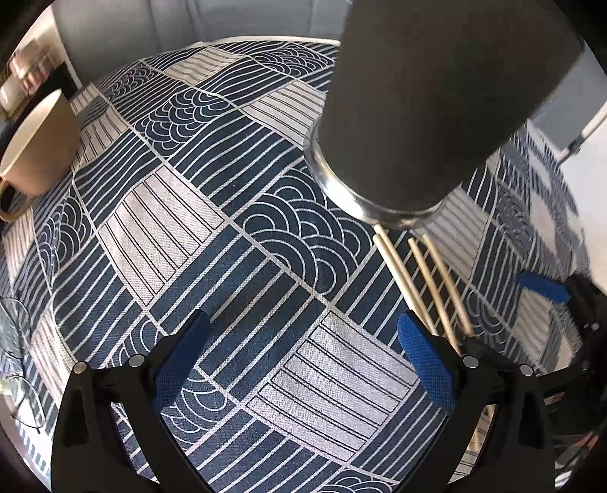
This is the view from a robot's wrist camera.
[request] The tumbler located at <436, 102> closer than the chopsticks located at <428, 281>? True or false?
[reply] True
